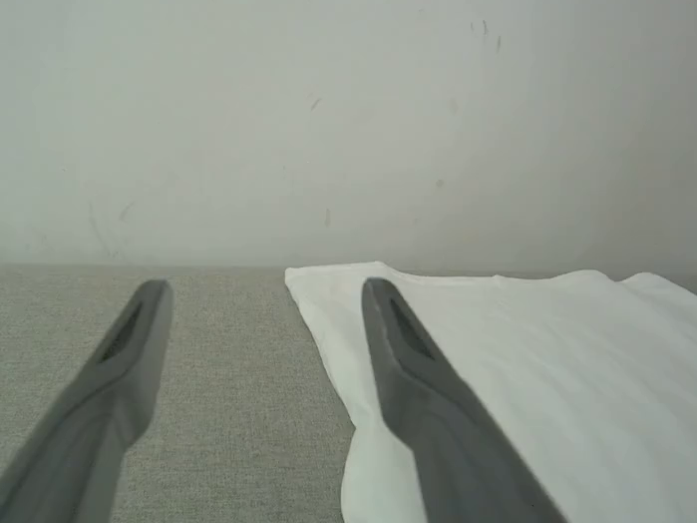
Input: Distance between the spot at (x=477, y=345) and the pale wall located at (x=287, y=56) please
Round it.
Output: 32 cm.
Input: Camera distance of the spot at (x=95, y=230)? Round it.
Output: 52 cm.
